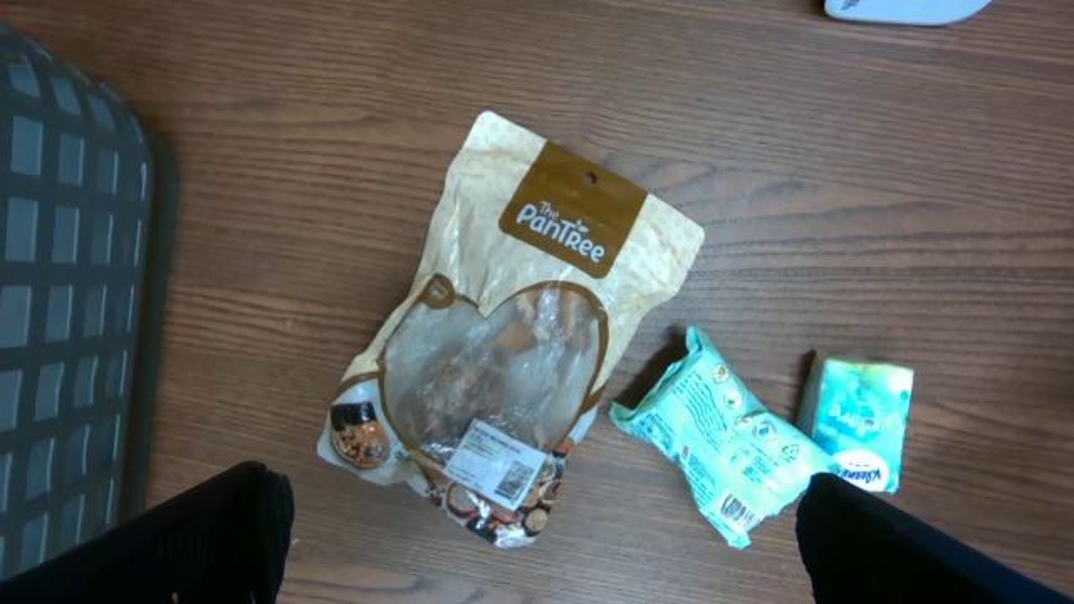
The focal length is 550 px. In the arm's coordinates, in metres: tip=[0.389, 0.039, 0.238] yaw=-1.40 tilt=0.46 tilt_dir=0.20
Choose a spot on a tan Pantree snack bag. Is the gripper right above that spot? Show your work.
Tan Pantree snack bag: pixel (561, 250)
Where the gripper would land: (542, 363)
Error right in the picture ≈ 0.010 m
Error up in the picture ≈ 0.063 m
Picture right, in the arm's axes = (cos(yaw), sin(yaw)) = (cos(-1.40), sin(-1.40)) = (0.170, -0.985)
Picture up, in the arm's axes = (-sin(yaw), cos(yaw)) = (0.985, 0.170)
Move = error right * picture right + error up * picture up = 0.010 * (0.170, -0.985) + 0.063 * (0.985, 0.170) = (0.064, 0.001) m
Target = tip + move = (0.389, 0.039) + (0.064, 0.001) = (0.453, 0.040) m
Length of the move = sqrt(0.064^2 + 0.001^2) = 0.064 m
Lined up (within 0.02 m)? 0.064 >= 0.02, so no
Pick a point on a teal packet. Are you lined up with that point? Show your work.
Teal packet: pixel (747, 460)
Where the gripper would land: (542, 363)
Error right in the picture ≈ 0.117 m
Error up in the picture ≈ -0.055 m
Picture right, in the arm's axes = (cos(yaw), sin(yaw)) = (cos(-1.40), sin(-1.40)) = (0.170, -0.985)
Picture up, in the arm's axes = (-sin(yaw), cos(yaw)) = (0.985, 0.170)
Move = error right * picture right + error up * picture up = 0.117 * (0.170, -0.985) + (-0.055) * (0.985, 0.170) = (-0.034, -0.125) m
Target = tip + move = (0.389, 0.039) + (-0.034, -0.125) = (0.355, -0.086) m
Length of the move = sqrt((-0.034)^2 + (-0.125)^2) = 0.130 m
Lined up (within 0.02 m)? 0.130 >= 0.02, so no
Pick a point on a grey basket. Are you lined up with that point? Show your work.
Grey basket: pixel (76, 153)
Where the gripper would land: (542, 363)
Error right in the picture ≈ -0.215 m
Error up in the picture ≈ 0.101 m
Picture right, in the arm's axes = (cos(yaw), sin(yaw)) = (cos(-1.40), sin(-1.40)) = (0.170, -0.985)
Picture up, in the arm's axes = (-sin(yaw), cos(yaw)) = (0.985, 0.170)
Move = error right * picture right + error up * picture up = -0.215 * (0.170, -0.985) + 0.101 * (0.985, 0.170) = (0.063, 0.229) m
Target = tip + move = (0.389, 0.039) + (0.063, 0.229) = (0.452, 0.268) m
Length of the move = sqrt(0.063^2 + 0.229^2) = 0.238 m
Lined up (within 0.02 m)? 0.238 >= 0.02, so no
